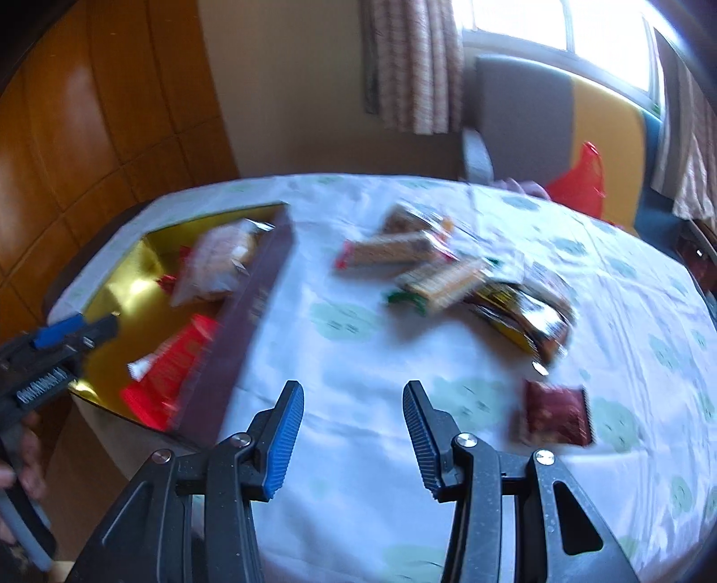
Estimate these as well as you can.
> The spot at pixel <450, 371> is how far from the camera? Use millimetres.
roughly 201 millimetres
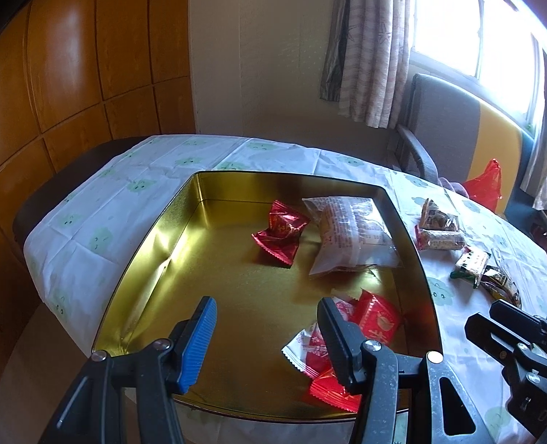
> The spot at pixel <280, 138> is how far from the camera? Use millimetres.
roughly 1457 millimetres
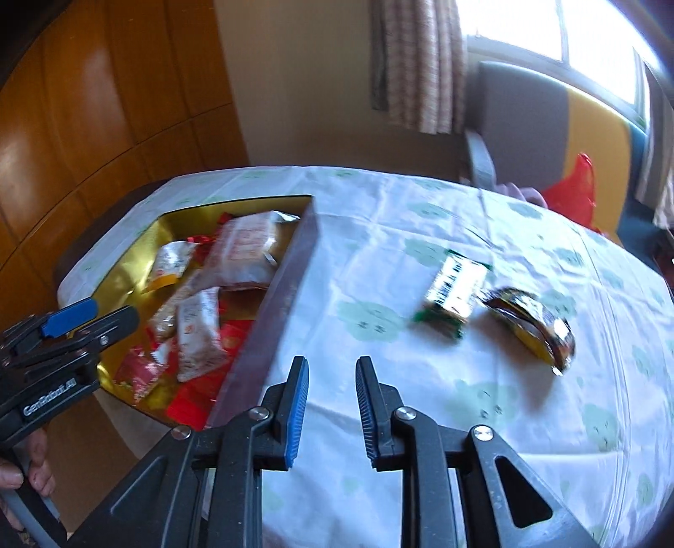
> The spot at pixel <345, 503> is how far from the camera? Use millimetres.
roughly 130 millimetres
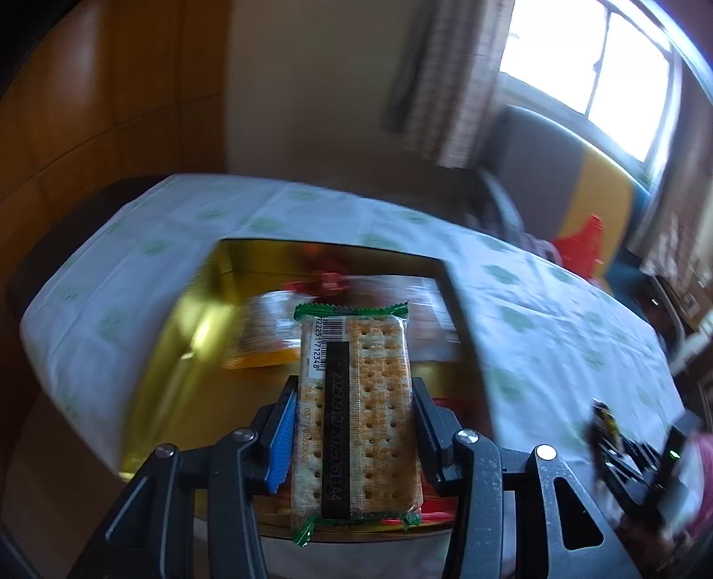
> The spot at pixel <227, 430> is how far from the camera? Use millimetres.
roughly 199 millimetres
